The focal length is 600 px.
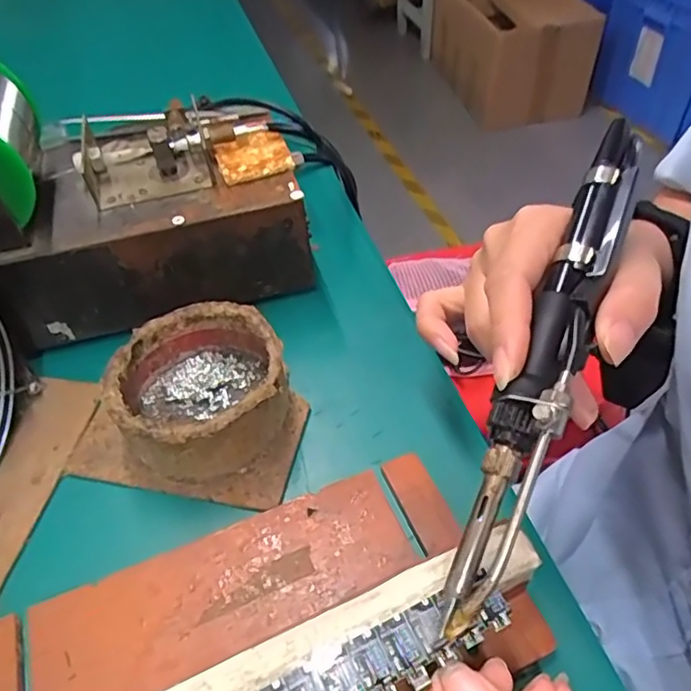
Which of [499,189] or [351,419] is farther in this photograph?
[499,189]

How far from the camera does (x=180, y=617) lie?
0.785 feet

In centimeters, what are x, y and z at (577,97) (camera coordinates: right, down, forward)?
(78.3, -83.7, 200.7)

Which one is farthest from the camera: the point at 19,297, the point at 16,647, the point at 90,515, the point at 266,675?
the point at 19,297

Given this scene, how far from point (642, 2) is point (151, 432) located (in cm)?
208.9

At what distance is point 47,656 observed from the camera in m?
0.23

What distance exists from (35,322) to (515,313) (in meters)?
0.26

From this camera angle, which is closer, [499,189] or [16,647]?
[16,647]

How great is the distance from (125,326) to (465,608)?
25.0cm

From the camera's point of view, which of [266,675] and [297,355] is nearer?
[266,675]

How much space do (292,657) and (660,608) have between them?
20.8cm

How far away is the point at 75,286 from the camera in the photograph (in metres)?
0.32

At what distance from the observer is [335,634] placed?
0.20 m

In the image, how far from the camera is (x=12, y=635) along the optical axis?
0.783ft

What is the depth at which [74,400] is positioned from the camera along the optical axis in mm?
322

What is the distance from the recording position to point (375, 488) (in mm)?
272

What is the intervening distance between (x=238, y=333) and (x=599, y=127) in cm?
210.3

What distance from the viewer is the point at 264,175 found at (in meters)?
0.33

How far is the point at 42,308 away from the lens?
324mm

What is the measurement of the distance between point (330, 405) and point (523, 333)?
0.419 feet

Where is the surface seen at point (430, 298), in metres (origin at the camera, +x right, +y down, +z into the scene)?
(0.039, -0.022, 0.275)

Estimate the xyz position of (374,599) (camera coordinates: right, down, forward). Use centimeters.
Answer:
(1.0, 8.9, 20.8)

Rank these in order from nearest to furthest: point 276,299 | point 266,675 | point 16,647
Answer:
point 266,675 < point 16,647 < point 276,299
